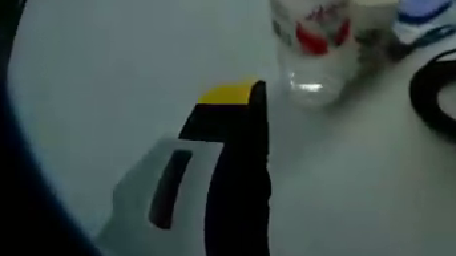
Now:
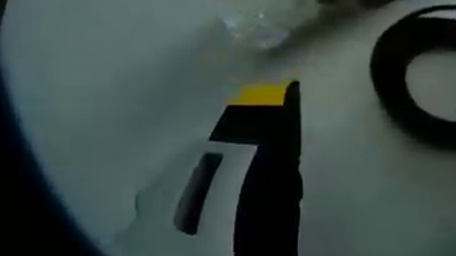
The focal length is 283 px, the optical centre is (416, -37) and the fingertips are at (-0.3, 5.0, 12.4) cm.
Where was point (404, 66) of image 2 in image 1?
[435, 96]
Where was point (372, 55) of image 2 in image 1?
[410, 93]
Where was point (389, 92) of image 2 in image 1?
[431, 114]
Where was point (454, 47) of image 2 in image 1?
out of view
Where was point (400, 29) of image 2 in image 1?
[424, 72]
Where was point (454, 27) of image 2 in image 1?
out of view
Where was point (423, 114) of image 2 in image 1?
out of view
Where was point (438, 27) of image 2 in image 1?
[451, 66]
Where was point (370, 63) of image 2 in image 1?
[409, 99]
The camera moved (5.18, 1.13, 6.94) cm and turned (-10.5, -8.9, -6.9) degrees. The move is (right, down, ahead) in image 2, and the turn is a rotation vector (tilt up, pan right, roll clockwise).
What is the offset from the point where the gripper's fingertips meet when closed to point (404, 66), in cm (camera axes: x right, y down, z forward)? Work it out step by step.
In image 1: (435, 96)
Lens distortion: large, but it has little effect on this depth
Corrected for the turn = (435, 96) rotated by (10.5, 8.9, 6.9) degrees = (465, 43)
Shift in x = 465 − 404 = 61 px
Pixels from centre = 465 − 416 = 49 px
Depth = (focal length × move right − pixels from centre × move ahead) ÷ shift = (283 × 5.18 − 49 × 6.94) ÷ 61 = (1465.94 − 340.06) ÷ 61 = 1125.88 ÷ 61 = 18.5 cm
Right of the camera ≈ -0.8 cm
Down from the camera ≈ 7.1 cm
Offset = (right, down, depth) − fingertips = (-0.8, 7.1, 18.5) − (-0.3, 5.0, 12.4) = (-0.5, 2.1, 6.1) cm
Would the fingertips close on that exact spot? no
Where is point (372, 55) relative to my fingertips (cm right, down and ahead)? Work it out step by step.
In image 1: (410, 93)
Lens distortion: large, but it has little effect on this depth
Corrected for the turn = (410, 93) rotated by (10.5, 8.9, 6.9) degrees = (441, 36)
Shift in x = 441 − 372 = 69 px
Pixels from centre = 441 − 416 = 25 px
Depth = (focal length × move right − pixels from centre × move ahead) ÷ shift = (283 × 5.18 − 25 × 6.94) ÷ 69 = (1465.94 − 173.5) ÷ 69 = 1292.44 ÷ 69 = 18.7 cm
Right of the camera ≈ -3.0 cm
Down from the camera ≈ 6.3 cm
Offset = (right, down, depth) − fingertips = (-3.0, 6.3, 18.7) − (-0.3, 5.0, 12.4) = (-2.7, 1.3, 6.3) cm
Would the fingertips close on that exact spot? no
